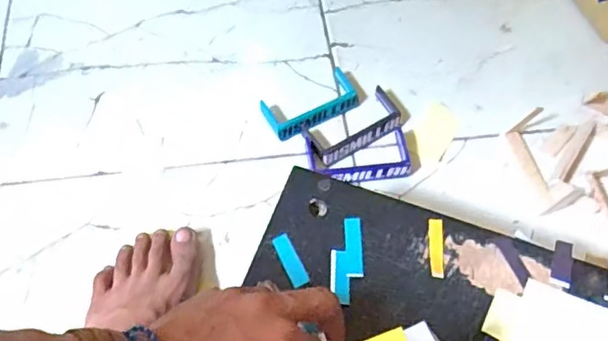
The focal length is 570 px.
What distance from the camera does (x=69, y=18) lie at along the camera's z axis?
0.71m

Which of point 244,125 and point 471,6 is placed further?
point 471,6

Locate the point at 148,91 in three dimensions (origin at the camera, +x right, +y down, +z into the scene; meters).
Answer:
(-0.180, -0.091, 0.657)

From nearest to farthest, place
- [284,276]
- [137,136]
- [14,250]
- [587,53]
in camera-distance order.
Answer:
[284,276] → [14,250] → [137,136] → [587,53]

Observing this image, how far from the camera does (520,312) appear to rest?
1.335 feet

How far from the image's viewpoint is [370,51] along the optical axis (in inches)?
27.31

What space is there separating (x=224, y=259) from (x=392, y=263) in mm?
199

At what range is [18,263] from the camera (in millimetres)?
554

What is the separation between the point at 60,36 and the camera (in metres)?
0.70

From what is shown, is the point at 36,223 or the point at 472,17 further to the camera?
the point at 472,17

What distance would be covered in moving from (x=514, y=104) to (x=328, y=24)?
0.24 metres

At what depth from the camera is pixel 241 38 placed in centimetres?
70.0

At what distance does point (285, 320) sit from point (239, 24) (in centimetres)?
47.7

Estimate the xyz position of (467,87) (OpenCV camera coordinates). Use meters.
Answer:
(0.193, -0.098, 0.671)

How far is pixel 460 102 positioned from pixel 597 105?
0.512ft

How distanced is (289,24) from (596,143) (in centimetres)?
38.5

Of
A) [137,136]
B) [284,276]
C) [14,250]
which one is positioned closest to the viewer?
[284,276]

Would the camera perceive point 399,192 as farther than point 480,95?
No

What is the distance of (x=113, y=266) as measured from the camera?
0.54m

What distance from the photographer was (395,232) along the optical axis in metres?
0.44

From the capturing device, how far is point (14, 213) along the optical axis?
57.8cm

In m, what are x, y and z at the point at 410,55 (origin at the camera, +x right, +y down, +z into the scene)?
(0.130, -0.141, 0.694)

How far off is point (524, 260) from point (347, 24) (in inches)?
15.59
